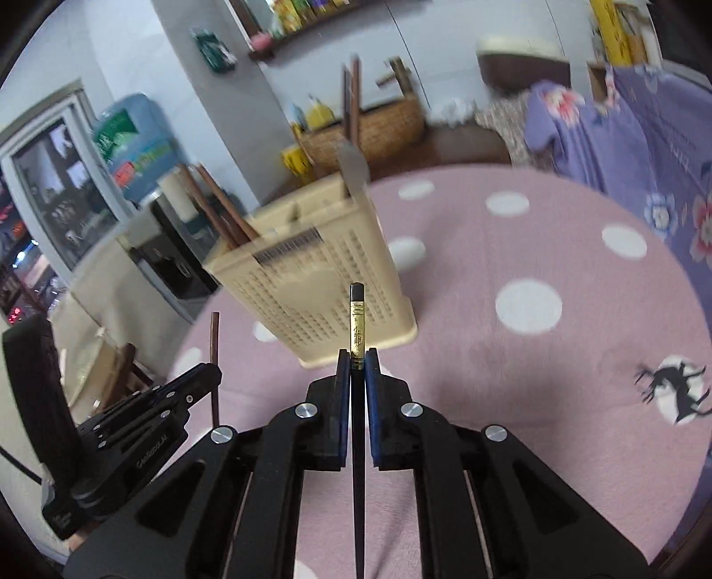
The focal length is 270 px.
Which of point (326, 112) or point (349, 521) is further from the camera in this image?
point (326, 112)

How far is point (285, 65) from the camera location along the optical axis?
816mm

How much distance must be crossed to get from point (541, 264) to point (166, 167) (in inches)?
41.74

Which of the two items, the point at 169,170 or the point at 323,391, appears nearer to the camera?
the point at 323,391

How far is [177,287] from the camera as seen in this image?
976mm

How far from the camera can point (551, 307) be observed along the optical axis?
0.218 metres

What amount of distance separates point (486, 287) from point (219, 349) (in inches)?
15.05

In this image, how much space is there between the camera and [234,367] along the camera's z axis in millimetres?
339

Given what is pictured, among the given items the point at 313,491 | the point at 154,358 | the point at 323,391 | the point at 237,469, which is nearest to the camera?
the point at 237,469

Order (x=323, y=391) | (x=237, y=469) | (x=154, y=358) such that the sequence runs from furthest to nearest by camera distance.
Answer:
1. (x=154, y=358)
2. (x=323, y=391)
3. (x=237, y=469)

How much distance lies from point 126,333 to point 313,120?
1.122 meters

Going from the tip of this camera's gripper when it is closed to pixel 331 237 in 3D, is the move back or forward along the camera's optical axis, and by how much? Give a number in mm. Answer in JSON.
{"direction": "forward", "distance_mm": 54}

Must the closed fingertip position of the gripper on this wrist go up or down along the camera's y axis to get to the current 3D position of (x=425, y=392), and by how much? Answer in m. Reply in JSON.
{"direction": "down", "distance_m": 0.054}

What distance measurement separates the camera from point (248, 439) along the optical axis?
0.217 feet

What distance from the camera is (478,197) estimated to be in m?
0.400

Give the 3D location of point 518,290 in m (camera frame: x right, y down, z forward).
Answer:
(0.168, 0.003, 0.249)

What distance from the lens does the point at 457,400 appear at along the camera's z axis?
0.661 ft

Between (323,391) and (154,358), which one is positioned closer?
(323,391)

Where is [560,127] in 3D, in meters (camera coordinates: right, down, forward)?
(0.422, -0.332, 0.374)

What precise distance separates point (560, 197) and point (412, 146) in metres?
0.493

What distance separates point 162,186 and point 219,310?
0.513 meters

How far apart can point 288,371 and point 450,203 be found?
351 millimetres

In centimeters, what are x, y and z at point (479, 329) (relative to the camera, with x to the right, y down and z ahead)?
(11.7, 4.0, 24.1)

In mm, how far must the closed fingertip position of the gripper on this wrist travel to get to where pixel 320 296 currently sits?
100

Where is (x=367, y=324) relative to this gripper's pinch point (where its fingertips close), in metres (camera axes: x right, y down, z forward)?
(0.009, -0.002, 0.120)

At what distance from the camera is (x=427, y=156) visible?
0.617 m

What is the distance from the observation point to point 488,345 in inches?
8.85
